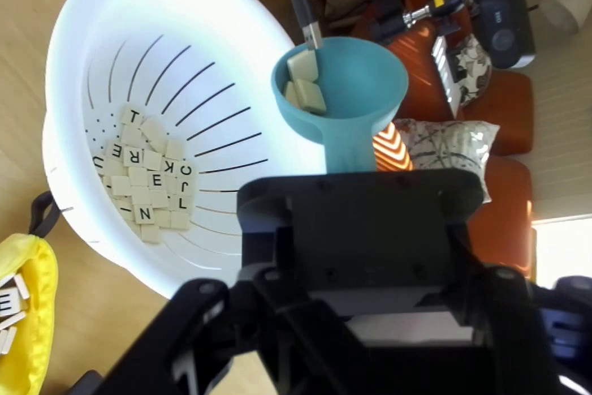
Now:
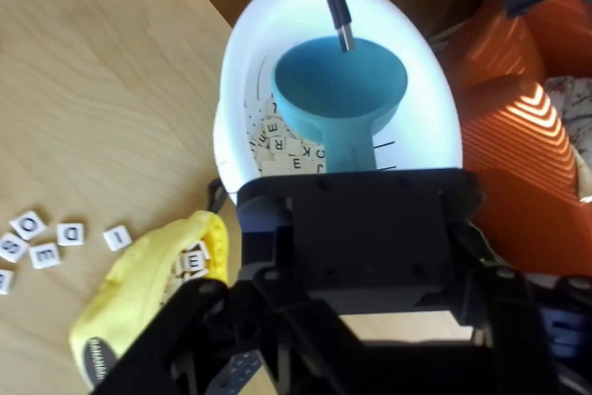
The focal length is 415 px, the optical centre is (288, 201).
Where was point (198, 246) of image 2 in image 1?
[12, 281]
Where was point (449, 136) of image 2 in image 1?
[321, 155]
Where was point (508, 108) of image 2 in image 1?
hidden
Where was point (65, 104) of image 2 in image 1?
out of view
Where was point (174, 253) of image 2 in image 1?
out of view
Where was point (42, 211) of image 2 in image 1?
out of view
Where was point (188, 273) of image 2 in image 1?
out of view
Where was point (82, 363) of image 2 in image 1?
out of view
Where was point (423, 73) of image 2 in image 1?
hidden
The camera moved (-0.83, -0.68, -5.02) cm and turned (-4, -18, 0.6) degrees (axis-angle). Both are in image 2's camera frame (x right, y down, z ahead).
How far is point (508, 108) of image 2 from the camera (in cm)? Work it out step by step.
In image 1: hidden, so can't triangulate
Estimated depth ≈ 94.1 cm
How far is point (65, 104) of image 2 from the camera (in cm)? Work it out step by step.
In image 1: out of view, so can't triangulate
Estimated depth ≈ 38.1 cm
